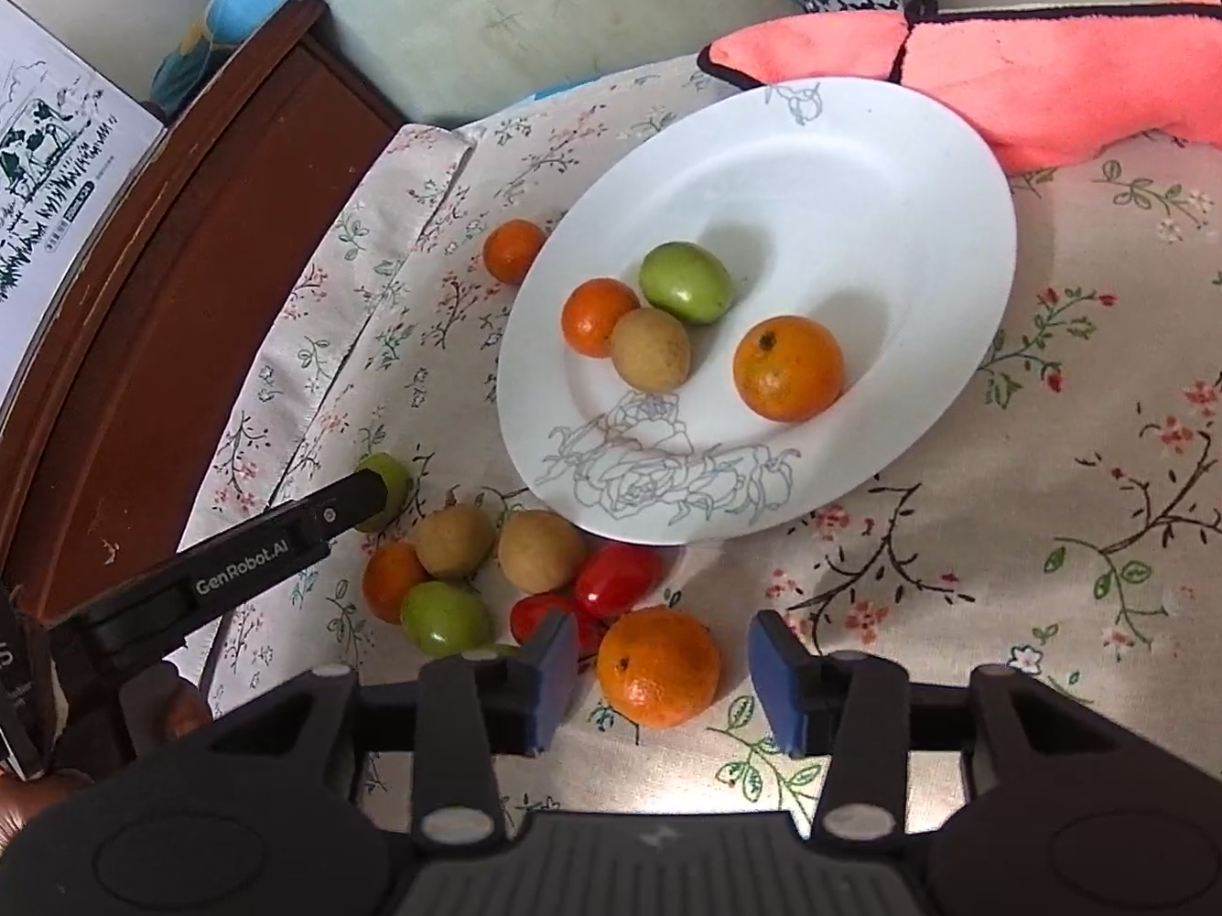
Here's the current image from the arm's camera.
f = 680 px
Q1. If you read the photo like a line of Hebrew text, does the fluffy coral towel near (1050, 83) come before or after the middle?
a) after
b) before
A1. b

Q2. Would panning the wrist camera slightly left bring the floral cotton cloth near (1151, 508) nearer the image centre?
a) yes
b) no
A2. b

